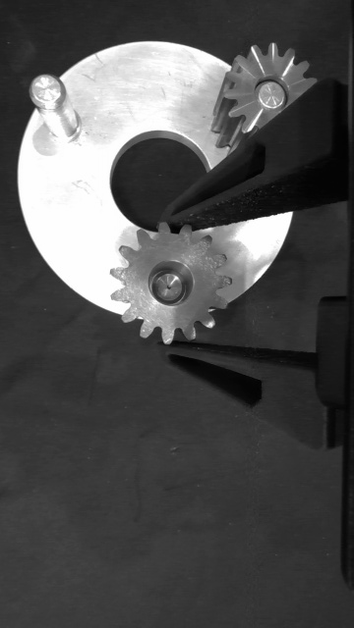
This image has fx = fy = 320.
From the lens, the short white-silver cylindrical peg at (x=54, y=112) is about 132 mm away.
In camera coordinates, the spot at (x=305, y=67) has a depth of 134 mm.
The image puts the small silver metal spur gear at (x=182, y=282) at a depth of 116 mm.
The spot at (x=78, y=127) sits 153 mm from the camera.
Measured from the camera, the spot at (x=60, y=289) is 160 mm away.
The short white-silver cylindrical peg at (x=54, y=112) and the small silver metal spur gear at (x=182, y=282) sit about 92 mm from each other.
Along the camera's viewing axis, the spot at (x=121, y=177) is 161 mm out.
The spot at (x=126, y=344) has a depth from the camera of 163 mm.
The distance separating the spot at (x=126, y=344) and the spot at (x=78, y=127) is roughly 109 mm.
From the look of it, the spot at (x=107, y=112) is 155 mm from the camera.
